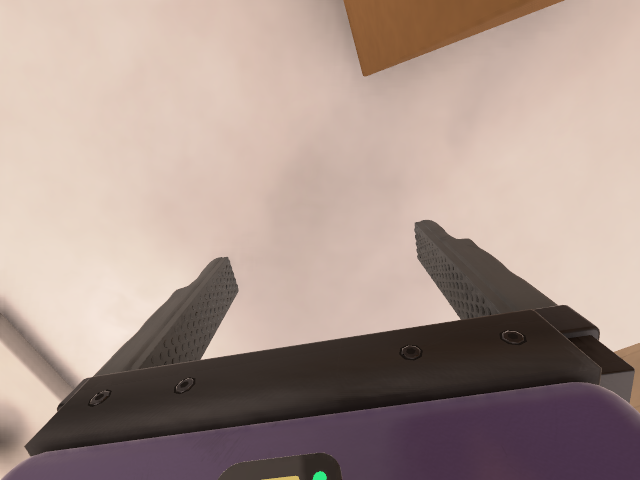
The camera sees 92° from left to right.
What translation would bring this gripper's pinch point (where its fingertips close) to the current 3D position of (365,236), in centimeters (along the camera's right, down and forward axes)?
(3.4, -1.3, 5.4)

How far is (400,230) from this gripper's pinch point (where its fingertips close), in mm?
85

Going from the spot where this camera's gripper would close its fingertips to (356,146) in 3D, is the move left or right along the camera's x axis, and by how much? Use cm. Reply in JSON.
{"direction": "right", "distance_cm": 2.4}

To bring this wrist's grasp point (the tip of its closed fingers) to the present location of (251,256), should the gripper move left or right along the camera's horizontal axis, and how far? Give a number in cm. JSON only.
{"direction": "left", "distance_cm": 5.4}

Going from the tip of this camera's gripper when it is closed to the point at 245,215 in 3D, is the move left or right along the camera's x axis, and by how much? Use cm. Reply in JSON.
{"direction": "left", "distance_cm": 5.5}

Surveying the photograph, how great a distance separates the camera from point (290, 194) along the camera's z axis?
0.724 feet

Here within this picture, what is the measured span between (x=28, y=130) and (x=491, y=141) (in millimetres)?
303

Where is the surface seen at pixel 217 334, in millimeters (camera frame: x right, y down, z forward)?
(-85, 79, 258)

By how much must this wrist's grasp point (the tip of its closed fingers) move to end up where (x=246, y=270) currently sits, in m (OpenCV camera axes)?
(-0.058, 0.013, 0.053)

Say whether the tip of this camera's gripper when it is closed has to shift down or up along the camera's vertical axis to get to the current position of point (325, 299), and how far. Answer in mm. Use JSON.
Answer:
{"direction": "down", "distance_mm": 39}

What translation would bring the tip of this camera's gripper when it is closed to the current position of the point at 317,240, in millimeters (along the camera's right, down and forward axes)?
(-3, -10, 51)

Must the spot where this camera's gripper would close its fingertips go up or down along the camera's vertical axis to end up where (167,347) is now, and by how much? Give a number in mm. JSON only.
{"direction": "down", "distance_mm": 29}

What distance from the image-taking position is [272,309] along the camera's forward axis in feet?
0.836

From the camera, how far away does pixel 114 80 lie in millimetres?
183

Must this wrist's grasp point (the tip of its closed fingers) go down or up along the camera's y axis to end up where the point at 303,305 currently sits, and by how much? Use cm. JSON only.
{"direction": "down", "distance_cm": 4.4}

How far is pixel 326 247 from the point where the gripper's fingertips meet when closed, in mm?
54

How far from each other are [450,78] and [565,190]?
5.27 inches

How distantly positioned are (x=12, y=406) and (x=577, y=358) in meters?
0.361

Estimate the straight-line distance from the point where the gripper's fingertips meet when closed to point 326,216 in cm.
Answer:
5.3

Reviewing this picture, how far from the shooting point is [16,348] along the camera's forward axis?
0.229 m
